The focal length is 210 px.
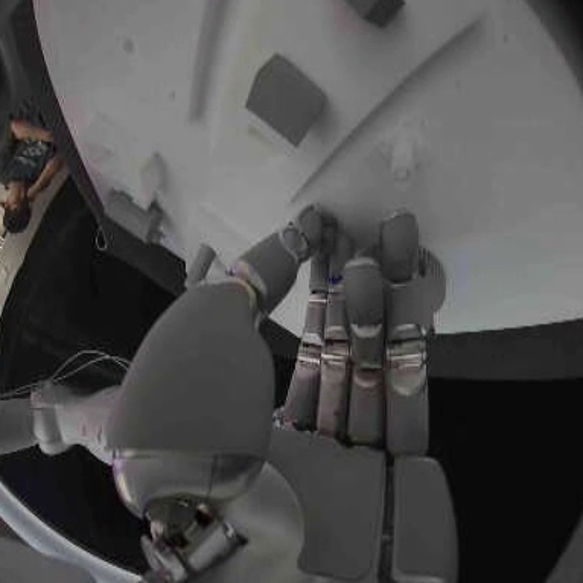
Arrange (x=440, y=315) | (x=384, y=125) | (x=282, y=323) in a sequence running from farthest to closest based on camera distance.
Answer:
1. (x=282, y=323)
2. (x=440, y=315)
3. (x=384, y=125)

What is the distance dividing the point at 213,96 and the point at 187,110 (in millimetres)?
15

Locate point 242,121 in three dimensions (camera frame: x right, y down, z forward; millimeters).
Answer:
(-22, -65, 83)

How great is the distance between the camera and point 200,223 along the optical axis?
0.515 ft

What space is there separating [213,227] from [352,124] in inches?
5.04

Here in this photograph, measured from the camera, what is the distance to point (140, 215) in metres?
0.17

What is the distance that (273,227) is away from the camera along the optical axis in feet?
0.48

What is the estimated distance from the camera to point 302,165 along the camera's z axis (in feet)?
0.30

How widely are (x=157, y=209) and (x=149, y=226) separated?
20 millimetres

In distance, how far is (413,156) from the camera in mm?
75

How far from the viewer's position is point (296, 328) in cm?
34.4

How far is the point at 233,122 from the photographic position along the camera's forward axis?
8.6 centimetres

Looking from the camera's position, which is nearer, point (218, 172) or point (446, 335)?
point (218, 172)

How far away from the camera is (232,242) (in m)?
0.17

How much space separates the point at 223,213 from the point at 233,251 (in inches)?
1.13

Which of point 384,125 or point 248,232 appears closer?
point 384,125

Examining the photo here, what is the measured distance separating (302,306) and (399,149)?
19.3 cm

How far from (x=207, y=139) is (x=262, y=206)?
1.93 inches

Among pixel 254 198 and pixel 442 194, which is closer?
pixel 442 194

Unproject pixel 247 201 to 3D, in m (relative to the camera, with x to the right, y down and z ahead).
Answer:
(-0.029, -0.049, 0.134)

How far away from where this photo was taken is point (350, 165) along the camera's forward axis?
88mm

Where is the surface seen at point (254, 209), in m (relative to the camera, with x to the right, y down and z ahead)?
(-0.025, -0.046, 0.137)

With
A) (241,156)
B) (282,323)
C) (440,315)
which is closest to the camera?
(241,156)
